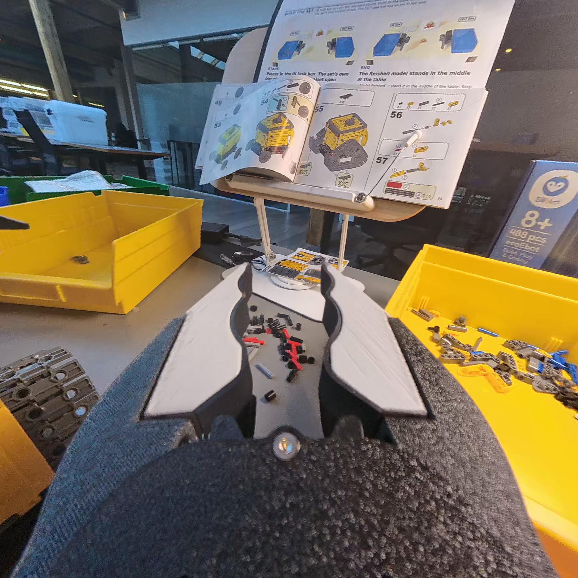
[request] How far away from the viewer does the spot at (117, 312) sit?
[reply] 31.0 cm
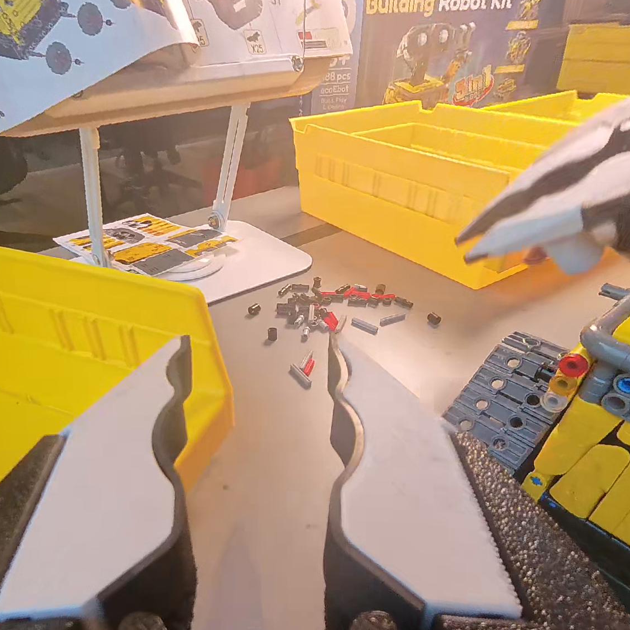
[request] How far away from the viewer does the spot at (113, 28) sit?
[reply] 27.8 cm
